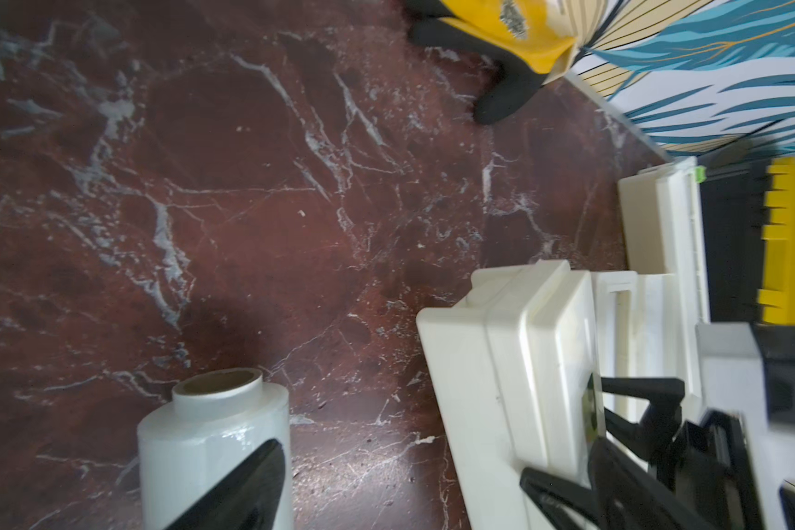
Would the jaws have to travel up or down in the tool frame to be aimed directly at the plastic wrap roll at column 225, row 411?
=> down
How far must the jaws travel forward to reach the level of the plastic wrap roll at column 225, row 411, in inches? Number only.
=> 1.8
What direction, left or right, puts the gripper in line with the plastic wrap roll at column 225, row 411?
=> left
